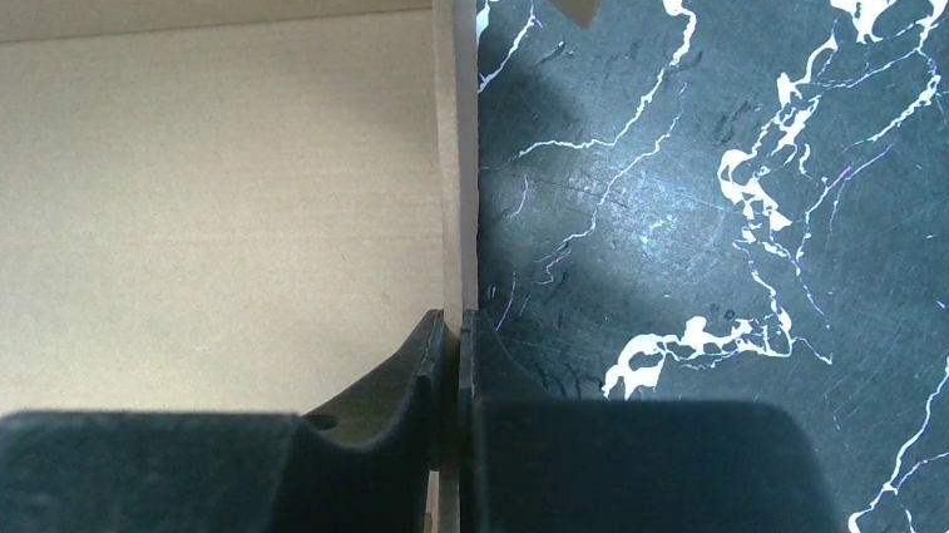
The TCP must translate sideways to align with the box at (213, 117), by 9.2 centimetres left.
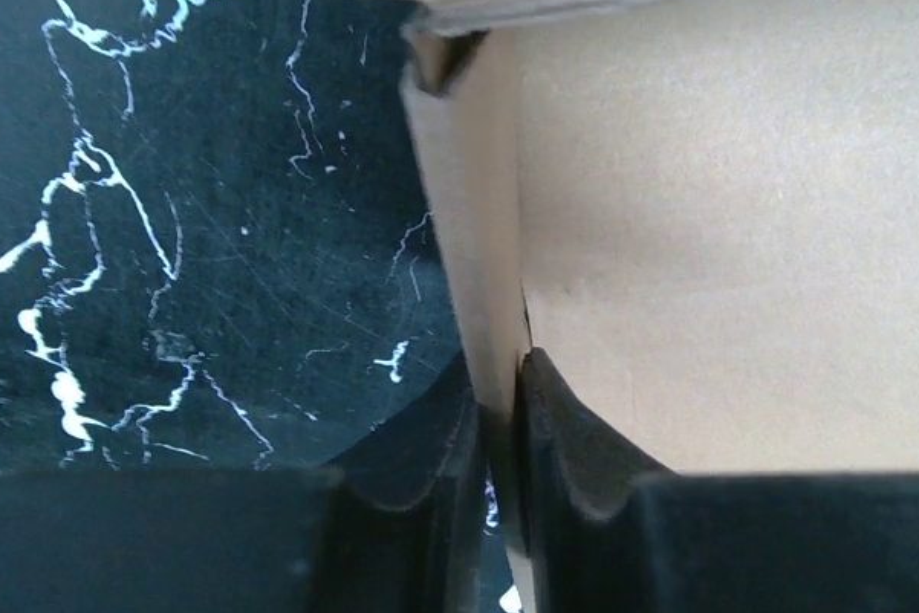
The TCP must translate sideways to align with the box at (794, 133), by 6.3 centimetres right.
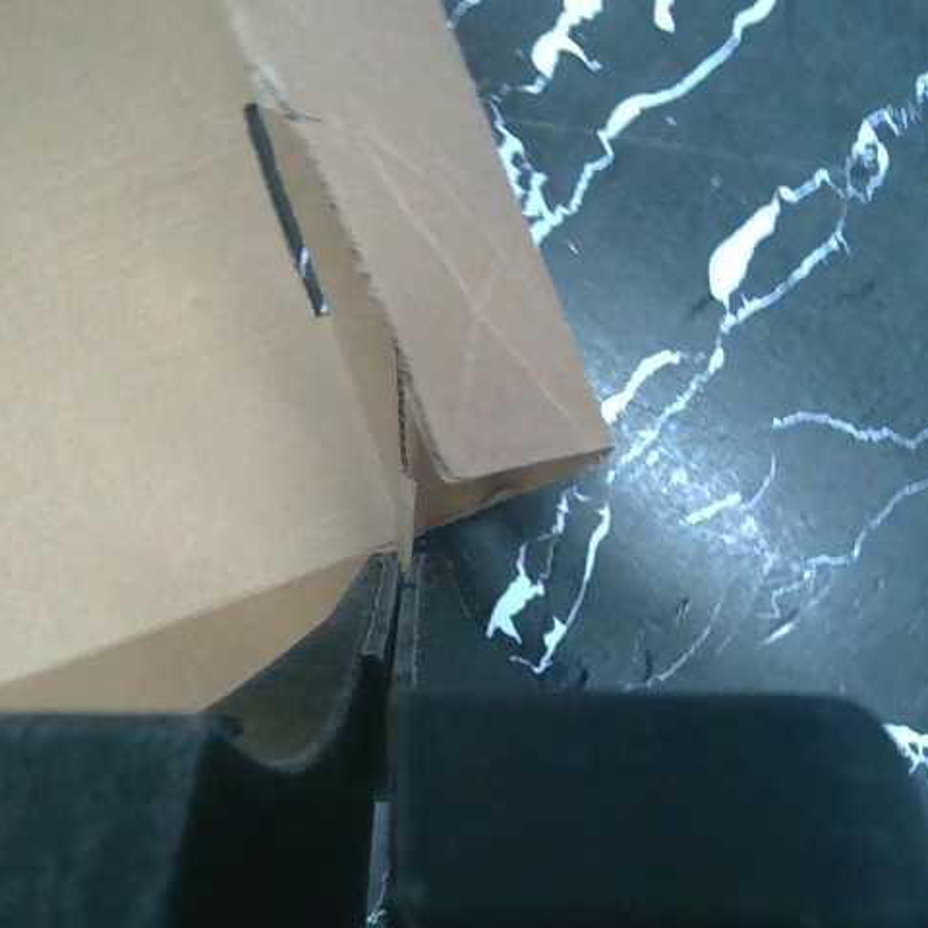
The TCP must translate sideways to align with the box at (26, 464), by 10.4 centimetres left.
